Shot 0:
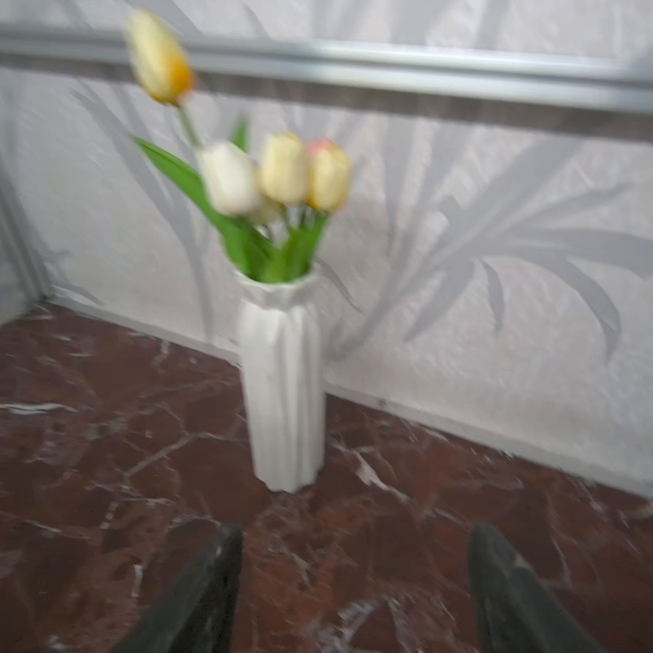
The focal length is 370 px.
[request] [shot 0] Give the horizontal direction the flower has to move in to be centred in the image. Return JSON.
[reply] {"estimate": "right"}
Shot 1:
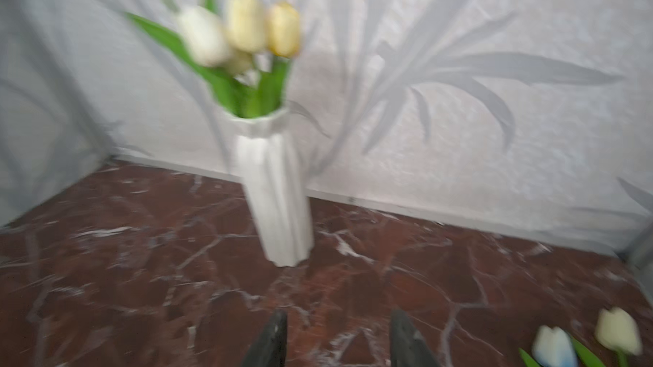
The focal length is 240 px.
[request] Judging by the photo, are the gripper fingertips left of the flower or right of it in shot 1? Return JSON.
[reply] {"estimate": "left"}
